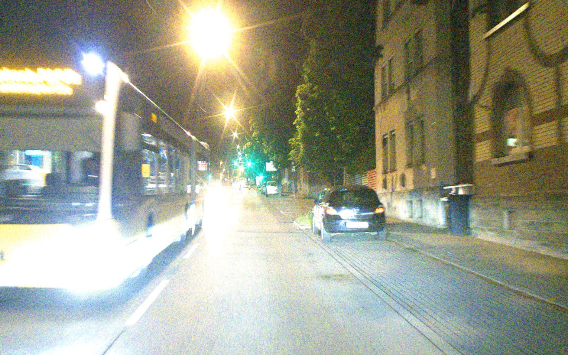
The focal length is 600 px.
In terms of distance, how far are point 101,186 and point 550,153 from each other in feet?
29.0

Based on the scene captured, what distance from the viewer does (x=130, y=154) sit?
7753 mm

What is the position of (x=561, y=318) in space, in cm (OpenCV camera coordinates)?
(316, 153, 692)

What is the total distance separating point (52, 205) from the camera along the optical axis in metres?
7.44

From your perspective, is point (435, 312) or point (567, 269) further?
point (567, 269)

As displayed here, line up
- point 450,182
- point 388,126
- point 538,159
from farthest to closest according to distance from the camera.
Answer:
point 388,126 → point 450,182 → point 538,159

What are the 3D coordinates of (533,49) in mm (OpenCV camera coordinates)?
(5278, -2577, 12903)

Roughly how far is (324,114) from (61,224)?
15.3m

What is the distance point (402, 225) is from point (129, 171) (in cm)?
1338

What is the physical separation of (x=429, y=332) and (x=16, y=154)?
17.9 ft

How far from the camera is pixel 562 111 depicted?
11796 millimetres

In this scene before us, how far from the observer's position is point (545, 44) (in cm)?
1239

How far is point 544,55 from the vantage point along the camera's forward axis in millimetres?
12418

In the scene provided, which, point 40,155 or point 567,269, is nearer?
point 40,155

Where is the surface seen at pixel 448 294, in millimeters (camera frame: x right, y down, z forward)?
(2346, 1592, 8657)

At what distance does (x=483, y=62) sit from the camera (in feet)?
51.1

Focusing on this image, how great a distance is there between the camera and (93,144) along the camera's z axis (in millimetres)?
7704

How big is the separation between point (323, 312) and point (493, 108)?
30.9 ft

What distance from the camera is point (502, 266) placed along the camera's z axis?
10.8m

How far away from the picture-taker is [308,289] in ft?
30.0

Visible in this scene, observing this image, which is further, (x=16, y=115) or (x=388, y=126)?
(x=388, y=126)

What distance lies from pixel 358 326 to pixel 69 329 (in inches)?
125

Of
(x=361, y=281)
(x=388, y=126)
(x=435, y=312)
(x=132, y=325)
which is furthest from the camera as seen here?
(x=388, y=126)
